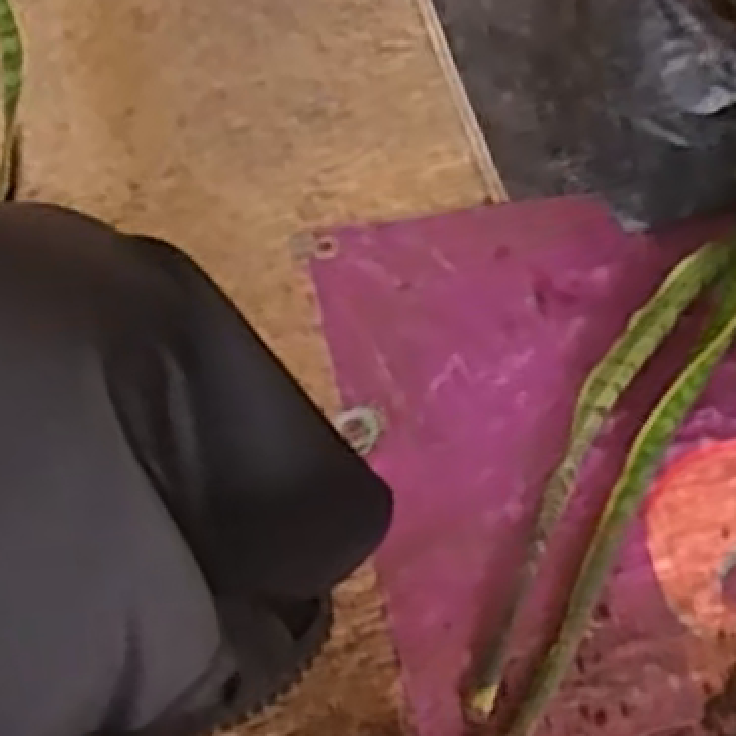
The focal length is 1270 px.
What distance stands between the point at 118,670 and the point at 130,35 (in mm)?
723

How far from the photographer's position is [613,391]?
33.07 inches

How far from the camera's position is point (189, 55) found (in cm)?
101.8

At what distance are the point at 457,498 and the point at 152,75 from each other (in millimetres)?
427

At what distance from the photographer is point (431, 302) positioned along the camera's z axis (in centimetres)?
89.3

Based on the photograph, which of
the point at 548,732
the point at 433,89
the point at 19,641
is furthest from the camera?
the point at 433,89

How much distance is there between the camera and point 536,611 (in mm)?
773

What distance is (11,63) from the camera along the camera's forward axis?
36.06 inches

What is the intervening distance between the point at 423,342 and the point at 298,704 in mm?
265

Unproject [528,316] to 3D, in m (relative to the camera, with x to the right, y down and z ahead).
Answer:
(0.112, -0.035, 0.884)

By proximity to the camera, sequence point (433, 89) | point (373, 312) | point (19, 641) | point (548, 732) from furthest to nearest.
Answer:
point (433, 89)
point (373, 312)
point (548, 732)
point (19, 641)

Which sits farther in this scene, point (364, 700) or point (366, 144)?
point (366, 144)

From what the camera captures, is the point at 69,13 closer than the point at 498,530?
No

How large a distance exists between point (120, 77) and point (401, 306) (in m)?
0.300

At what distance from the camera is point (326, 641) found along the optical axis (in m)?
0.771

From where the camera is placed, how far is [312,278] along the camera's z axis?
90.4 cm

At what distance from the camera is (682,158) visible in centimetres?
86.5

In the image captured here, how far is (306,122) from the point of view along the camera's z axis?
969 mm

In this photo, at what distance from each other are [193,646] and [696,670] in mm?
443

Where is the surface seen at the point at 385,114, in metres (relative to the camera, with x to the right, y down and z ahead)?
(0.014, -0.189, 0.978)

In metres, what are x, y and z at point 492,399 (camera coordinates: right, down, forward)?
(0.084, 0.022, 0.861)

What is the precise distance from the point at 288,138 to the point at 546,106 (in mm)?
194

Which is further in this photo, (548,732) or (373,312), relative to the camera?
(373,312)
